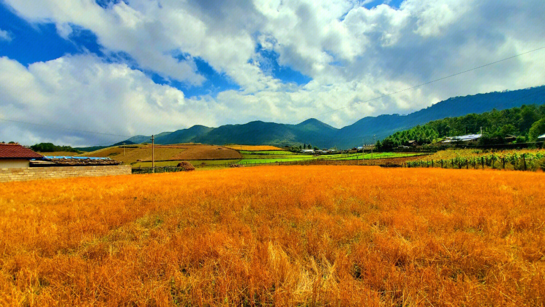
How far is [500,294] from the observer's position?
240cm

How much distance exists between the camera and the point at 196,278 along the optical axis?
296 cm

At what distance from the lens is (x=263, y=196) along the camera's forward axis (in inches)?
364

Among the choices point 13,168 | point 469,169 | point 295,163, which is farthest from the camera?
point 295,163

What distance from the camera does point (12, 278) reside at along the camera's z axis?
3.11 metres

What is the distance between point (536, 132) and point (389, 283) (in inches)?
4616

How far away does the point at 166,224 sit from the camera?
222 inches

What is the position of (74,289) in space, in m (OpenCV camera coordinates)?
(-2.90, 1.98, 2.74)

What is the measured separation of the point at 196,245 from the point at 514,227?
308 inches

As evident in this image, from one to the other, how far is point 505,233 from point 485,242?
143 centimetres

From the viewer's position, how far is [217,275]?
307 cm

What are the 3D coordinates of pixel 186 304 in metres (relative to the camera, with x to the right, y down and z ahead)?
(-1.17, 2.06, 2.56)

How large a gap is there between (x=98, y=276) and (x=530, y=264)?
7048mm

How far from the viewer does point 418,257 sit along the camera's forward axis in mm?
3471

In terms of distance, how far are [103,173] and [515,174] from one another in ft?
168

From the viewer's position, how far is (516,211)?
5.89 meters

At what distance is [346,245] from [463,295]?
190 centimetres

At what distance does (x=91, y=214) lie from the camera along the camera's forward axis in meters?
6.69

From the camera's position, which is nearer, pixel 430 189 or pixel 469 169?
pixel 430 189

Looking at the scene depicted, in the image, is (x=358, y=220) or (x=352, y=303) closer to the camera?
(x=352, y=303)

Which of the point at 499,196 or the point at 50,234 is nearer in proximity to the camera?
the point at 50,234

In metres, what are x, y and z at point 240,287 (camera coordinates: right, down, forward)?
(-0.47, 1.95, 2.73)

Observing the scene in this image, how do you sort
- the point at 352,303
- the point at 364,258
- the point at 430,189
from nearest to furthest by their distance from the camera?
1. the point at 352,303
2. the point at 364,258
3. the point at 430,189
